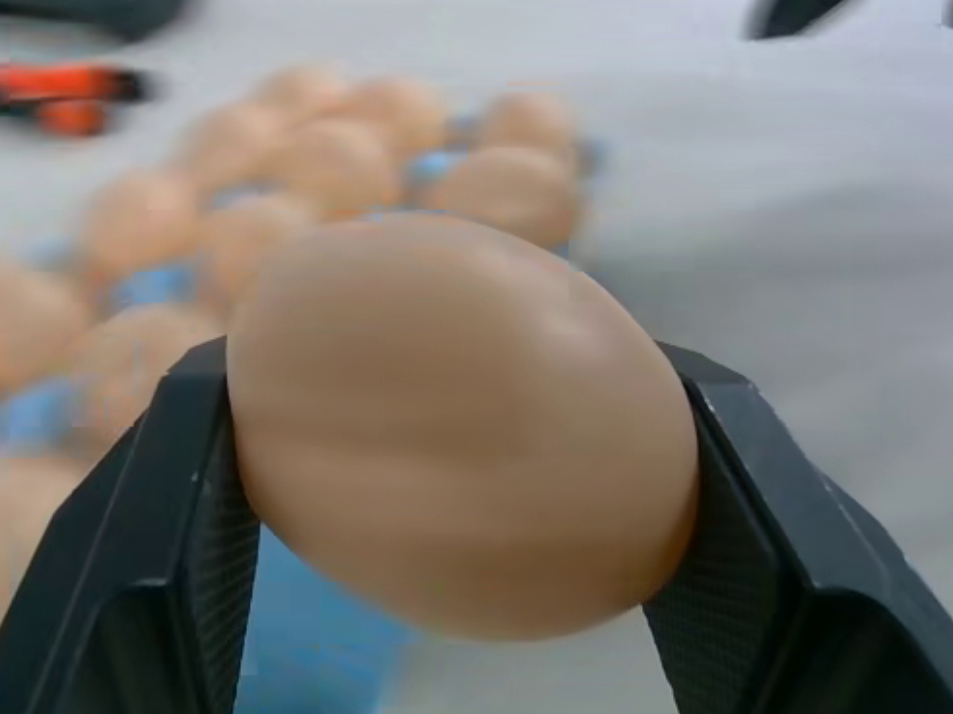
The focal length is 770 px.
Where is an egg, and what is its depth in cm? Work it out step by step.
Location: (519, 191)
Endpoints: (450, 170), (581, 212)
Span in pixels = √((581 − 450)² + (212 − 170)²) = 138 px
True span ≈ 4.4 cm
Depth = focal length × true span ÷ span in pixels = 770 × 4.4 ÷ 138 = 24.6 cm
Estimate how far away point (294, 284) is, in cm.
7.6
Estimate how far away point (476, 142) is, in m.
0.28
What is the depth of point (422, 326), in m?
0.07
